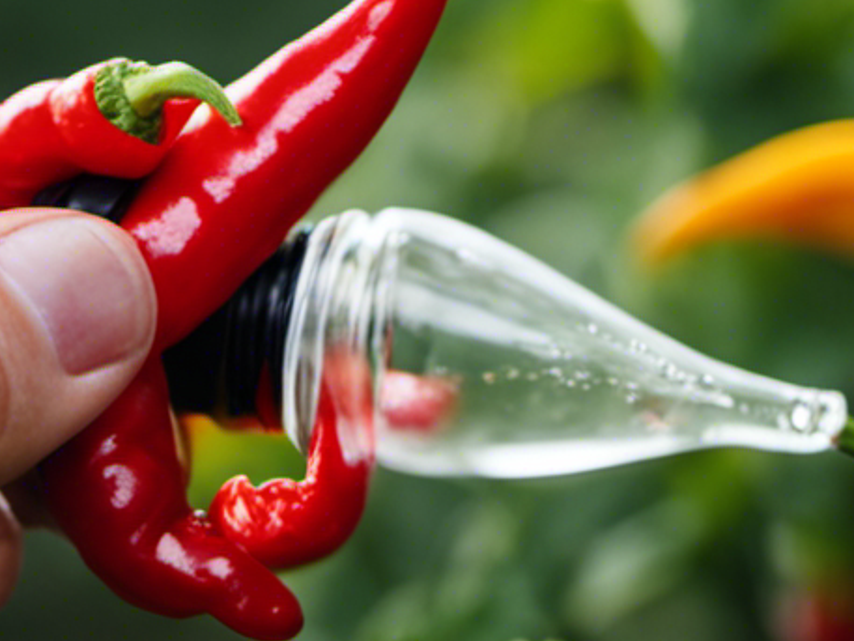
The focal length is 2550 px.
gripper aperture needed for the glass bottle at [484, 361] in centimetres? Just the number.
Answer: 2.6
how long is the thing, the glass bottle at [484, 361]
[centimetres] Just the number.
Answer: 7.6
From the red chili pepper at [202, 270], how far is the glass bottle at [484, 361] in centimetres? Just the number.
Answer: 3.6
